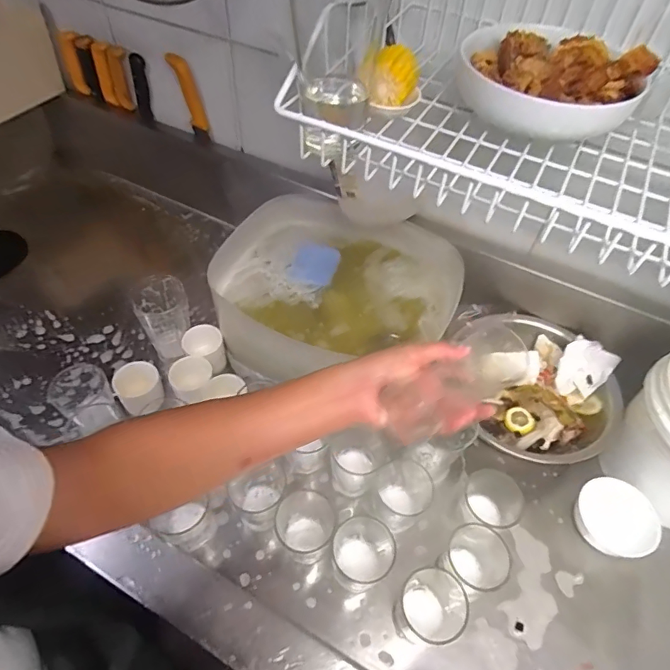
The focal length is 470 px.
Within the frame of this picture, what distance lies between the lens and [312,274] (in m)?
0.812

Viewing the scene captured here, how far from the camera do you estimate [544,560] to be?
0.653 metres

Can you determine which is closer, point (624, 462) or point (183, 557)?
point (183, 557)

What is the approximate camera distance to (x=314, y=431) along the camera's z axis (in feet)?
1.493

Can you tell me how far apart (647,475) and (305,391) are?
530 mm

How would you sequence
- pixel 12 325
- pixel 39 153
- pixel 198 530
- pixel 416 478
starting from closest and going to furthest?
pixel 198 530 < pixel 416 478 < pixel 12 325 < pixel 39 153

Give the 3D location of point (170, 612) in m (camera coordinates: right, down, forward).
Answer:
(-0.204, 0.343, 0.577)

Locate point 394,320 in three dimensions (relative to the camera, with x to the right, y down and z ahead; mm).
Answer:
(95, -23, 746)

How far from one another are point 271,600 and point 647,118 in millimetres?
763

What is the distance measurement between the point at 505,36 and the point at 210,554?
771mm

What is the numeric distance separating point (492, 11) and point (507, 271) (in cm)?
38.4

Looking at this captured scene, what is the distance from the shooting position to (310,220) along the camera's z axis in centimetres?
87.5

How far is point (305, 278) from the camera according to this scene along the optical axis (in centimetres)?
80.8

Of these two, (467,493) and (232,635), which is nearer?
(232,635)

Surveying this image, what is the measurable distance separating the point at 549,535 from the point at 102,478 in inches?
24.16

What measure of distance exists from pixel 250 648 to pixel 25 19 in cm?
118.6

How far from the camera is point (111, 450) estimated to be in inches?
15.50

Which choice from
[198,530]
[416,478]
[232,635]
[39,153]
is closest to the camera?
[232,635]

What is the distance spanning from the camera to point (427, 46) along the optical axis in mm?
639

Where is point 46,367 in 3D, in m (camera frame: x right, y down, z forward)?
(-0.498, 0.056, 0.808)

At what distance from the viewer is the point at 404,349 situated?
46.6 centimetres

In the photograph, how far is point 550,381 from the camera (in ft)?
2.561

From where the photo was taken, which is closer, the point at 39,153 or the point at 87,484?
the point at 87,484
